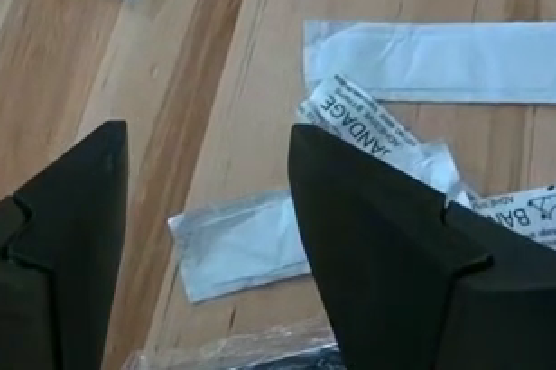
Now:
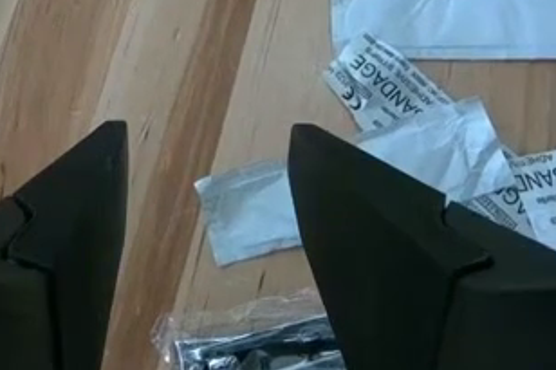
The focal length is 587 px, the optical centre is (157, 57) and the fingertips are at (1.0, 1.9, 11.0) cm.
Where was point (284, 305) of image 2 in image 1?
[254, 344]
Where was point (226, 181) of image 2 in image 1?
[200, 217]
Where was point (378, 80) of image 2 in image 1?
[347, 120]
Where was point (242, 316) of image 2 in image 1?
[213, 354]
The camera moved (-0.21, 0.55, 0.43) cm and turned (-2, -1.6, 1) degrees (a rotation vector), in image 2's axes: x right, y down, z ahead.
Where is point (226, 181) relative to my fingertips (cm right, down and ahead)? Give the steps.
In image 1: (200, 217)
Lens distortion: small
Corrected for the turn = (200, 217) rotated by (2, 1.6, -1) degrees = (219, 195)
Parallax in y = 195 - 181 = 14 px
Pixels from centre = 195 - 57 = 138 px
Depth = (focal length · move down - pixels from centre · move ahead) / parallax = (587 · 0.55 - 138 · 0.43) / 14 = (322.85 - 59.34) / 14 = 263.51 / 14 = 18.8 cm
Right of the camera = (x - centre x) · depth / focal length = (226 - 157) · 18.8 / 587 = 2.2 cm
Down from the camera = (y - centre y) · depth / focal length = (181 - 57) · 18.8 / 587 = 4.0 cm
Offset = (right, down, depth) - fingertips = (2.2, 4.0, 18.8) - (1.0, 1.9, 11.0) = (1.2, 2.1, 7.8) cm
Would closing now pinch that exact spot? no
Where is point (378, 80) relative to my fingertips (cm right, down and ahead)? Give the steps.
In image 1: (347, 120)
Lens distortion: small
Corrected for the turn = (347, 120) rotated by (2, 1.6, -1) degrees = (366, 96)
Parallax in y = 96 - 80 = 16 px
Pixels from centre = 96 - 57 = 39 px
Depth = (focal length · move down - pixels from centre · move ahead) / parallax = (587 · 0.55 - 39 · 0.43) / 16 = (322.85 - 16.77) / 16 = 306.08 / 16 = 19.1 cm
Right of the camera = (x - centre x) · depth / focal length = (378 - 157) · 19.1 / 587 = 7.2 cm
Down from the camera = (y - centre y) · depth / focal length = (80 - 57) · 19.1 / 587 = 0.7 cm
Offset = (right, down, depth) - fingertips = (7.2, 0.7, 19.1) - (1.0, 1.9, 11.0) = (6.2, -1.2, 8.1) cm
Would closing now pinch that exact spot? no
